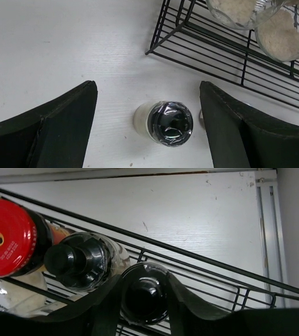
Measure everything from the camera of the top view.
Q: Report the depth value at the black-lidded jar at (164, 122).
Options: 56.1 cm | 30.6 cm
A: 30.6 cm
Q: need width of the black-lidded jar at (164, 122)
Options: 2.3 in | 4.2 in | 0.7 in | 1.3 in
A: 2.3 in
